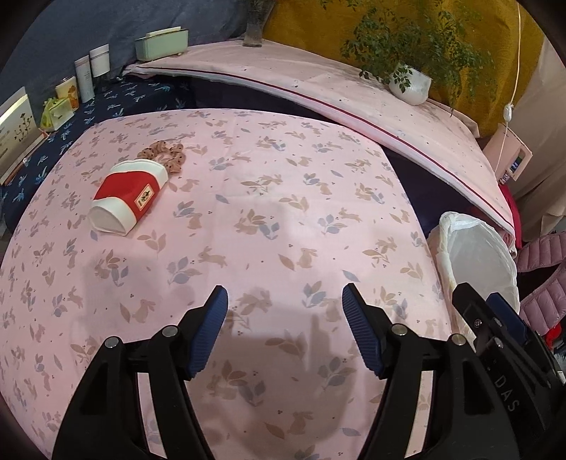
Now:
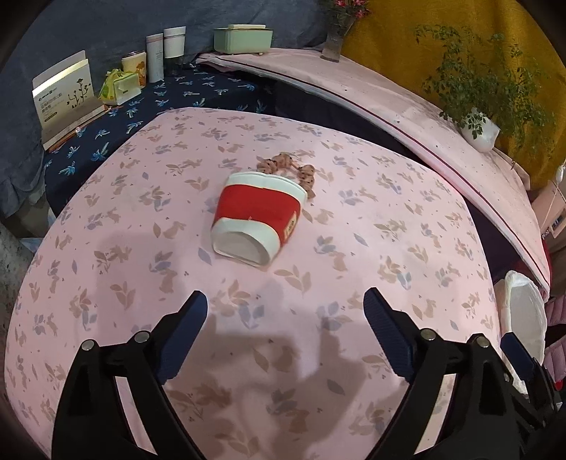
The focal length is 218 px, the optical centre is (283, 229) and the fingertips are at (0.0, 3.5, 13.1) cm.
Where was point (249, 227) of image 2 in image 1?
[105, 203]
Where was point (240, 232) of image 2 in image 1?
[97, 206]
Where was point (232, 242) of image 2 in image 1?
[99, 217]
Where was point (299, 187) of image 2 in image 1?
[156, 164]
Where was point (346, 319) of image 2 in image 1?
[194, 272]
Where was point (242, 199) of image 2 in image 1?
[110, 184]
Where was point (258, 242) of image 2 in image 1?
[110, 213]
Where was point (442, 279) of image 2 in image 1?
[329, 226]
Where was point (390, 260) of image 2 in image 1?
[253, 213]
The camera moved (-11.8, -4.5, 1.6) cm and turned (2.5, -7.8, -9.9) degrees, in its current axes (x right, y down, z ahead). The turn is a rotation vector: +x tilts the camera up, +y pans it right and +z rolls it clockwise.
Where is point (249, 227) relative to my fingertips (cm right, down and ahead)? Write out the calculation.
Match in image 1: (105, 203)
Lens distortion: too large to triangulate
Depth by eye ≈ 16.4 cm
Right of the camera = (x − centre x) × depth ÷ focal length = (249 − 283) × 16.4 ÷ 218 = -2.6 cm
Down from the camera = (y − centre y) × depth ÷ focal length = (227 − 229) × 16.4 ÷ 218 = -0.2 cm
Offset = (right, down, depth) − fingertips = (-2.6, -0.2, 16.4) − (0.0, 3.5, 13.1) = (-2.6, -3.7, 3.3) cm
Would the fingertips close on that exact spot? no
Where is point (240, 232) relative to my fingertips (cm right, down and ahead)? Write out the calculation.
Match in image 1: (97, 206)
Lens distortion: too large to triangulate
Depth by eye ≈ 16.0 cm
Right of the camera = (x − centre x) × depth ÷ focal length = (240 − 283) × 16.0 ÷ 218 = -3.2 cm
Down from the camera = (y − centre y) × depth ÷ focal length = (232 − 229) × 16.0 ÷ 218 = 0.2 cm
Offset = (right, down, depth) − fingertips = (-3.2, 0.2, 16.0) − (0.0, 3.5, 13.1) = (-3.2, -3.3, 2.9) cm
Would the fingertips close on that exact spot? no
